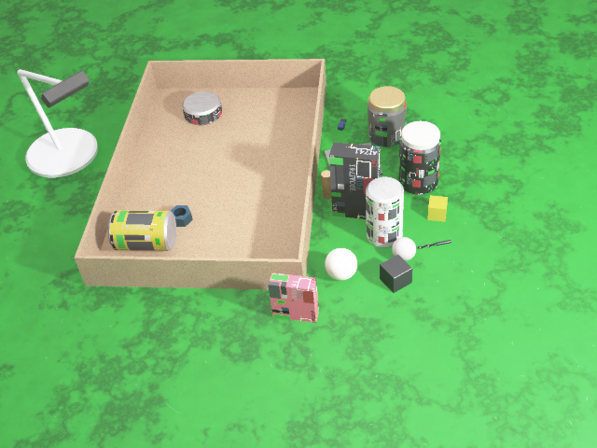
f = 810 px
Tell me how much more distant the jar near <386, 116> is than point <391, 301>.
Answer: About 0.2 m
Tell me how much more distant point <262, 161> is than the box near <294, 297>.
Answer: About 0.3 m
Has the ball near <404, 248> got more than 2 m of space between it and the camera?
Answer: Nope
